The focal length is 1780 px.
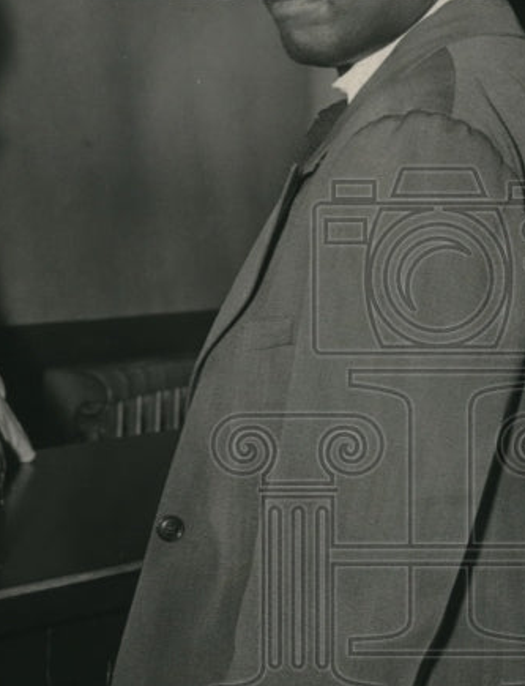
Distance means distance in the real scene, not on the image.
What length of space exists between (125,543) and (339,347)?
17.4 inches

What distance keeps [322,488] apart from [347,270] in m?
0.21

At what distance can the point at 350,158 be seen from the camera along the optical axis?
166cm

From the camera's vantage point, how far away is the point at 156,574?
1679mm

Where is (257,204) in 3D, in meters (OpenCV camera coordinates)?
(-0.01, -0.20, 2.61)

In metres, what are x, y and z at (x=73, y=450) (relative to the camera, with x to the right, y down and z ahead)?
(-0.24, 0.13, 2.23)

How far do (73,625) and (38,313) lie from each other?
691mm

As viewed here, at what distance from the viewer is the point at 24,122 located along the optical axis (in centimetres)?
244

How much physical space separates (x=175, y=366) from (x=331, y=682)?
97 centimetres

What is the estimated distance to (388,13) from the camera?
172 cm

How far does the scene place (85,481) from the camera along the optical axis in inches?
82.6

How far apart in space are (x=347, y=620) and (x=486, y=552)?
17 cm

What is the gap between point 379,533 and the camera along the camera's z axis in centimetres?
149

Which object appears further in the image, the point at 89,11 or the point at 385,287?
the point at 89,11

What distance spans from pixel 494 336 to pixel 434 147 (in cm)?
18

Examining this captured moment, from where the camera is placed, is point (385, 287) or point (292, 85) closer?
point (385, 287)

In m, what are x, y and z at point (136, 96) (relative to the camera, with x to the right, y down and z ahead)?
(-0.17, -0.34, 2.49)

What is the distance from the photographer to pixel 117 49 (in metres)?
2.47

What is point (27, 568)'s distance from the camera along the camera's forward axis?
1.81 metres

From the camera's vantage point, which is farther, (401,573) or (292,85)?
(292,85)

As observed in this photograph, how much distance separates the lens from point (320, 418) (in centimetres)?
158
